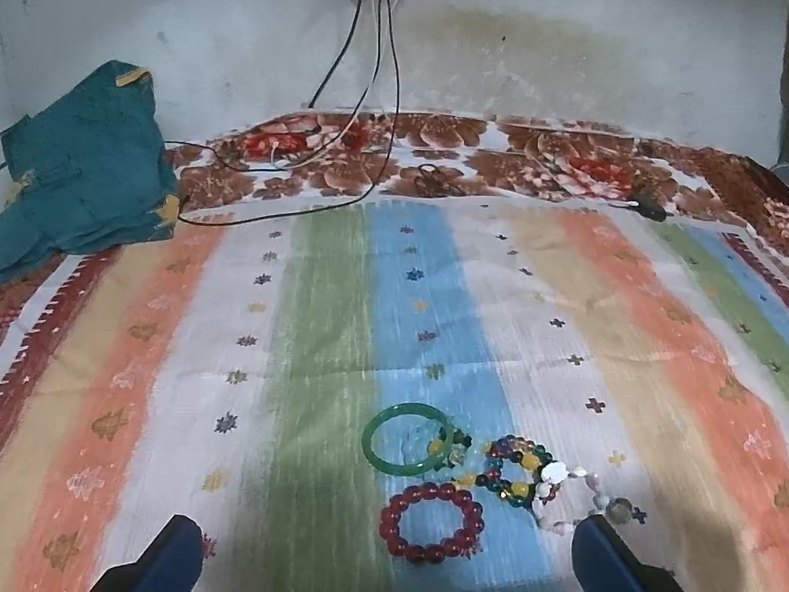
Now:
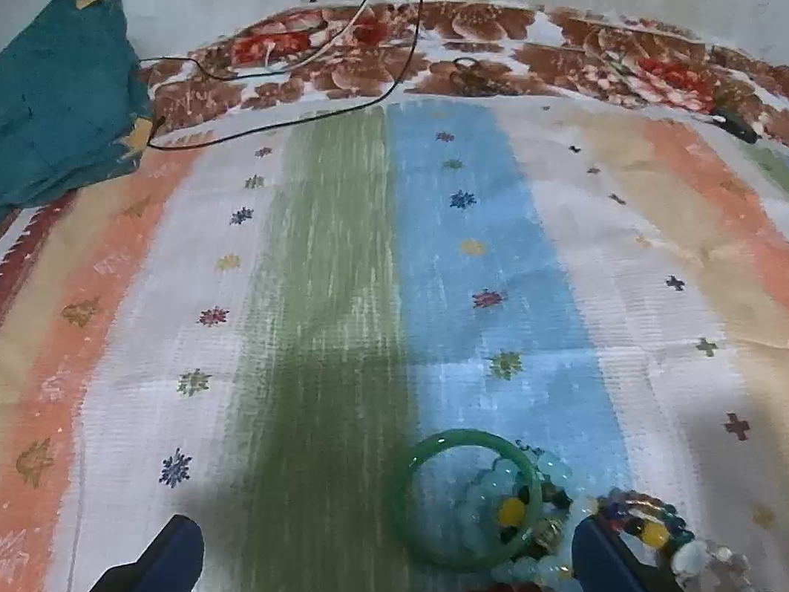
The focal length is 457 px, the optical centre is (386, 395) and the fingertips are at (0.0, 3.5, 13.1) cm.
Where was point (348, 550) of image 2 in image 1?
[337, 468]
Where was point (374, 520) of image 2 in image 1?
[353, 451]
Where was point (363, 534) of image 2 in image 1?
[347, 459]
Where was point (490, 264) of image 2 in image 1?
[431, 314]
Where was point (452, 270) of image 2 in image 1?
[405, 317]
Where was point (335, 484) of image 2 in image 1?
[330, 432]
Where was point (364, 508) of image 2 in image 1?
[347, 445]
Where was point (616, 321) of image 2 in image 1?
[511, 346]
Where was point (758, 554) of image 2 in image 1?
[612, 477]
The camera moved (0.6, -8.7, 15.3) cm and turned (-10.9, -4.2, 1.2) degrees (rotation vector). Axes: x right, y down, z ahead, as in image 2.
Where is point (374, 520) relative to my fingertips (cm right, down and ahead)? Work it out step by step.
Same point in image 1: (353, 451)
Lens distortion: small
With the camera's turn undone = (353, 451) rotated by (10.9, 4.2, -1.2) degrees = (387, 364)
Shift in y = 364 − 520 = -156 px
Pixels from centre = 364 − 395 = -31 px
Depth = (focal length × move down − pixels from centre × move ahead) / shift = (457 × (-8.7) − (-31) × 15.3) / (-156) = (-3975.9 − (-474.3)) / (-156) = -3501.6 / (-156) = 22.4 cm
Right of the camera = (x − centre x) × depth / focal length = (374 − 386) × 22.4 / 457 = -0.6 cm
Down from the camera = (y − centre y) × depth / focal length = (520 − 395) × 22.4 / 457 = 6.1 cm
From the fingertips = (right, down, depth) − fingertips = (-0.6, 6.1, 22.4) − (0.0, 3.5, 13.1) = (-0.6, 2.6, 9.3) cm
Between the fingers? no
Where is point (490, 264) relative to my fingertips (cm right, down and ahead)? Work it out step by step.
Same point in image 1: (431, 314)
Lens distortion: too large to triangulate
Depth ≈ 30.8 cm
Right of the camera ≈ 7.4 cm
Down from the camera ≈ -9.3 cm
From the fingertips = (right, down, depth) − fingertips = (7.4, -9.3, 30.8) − (0.0, 3.5, 13.1) = (7.4, -12.8, 17.7) cm
Between the fingers? no
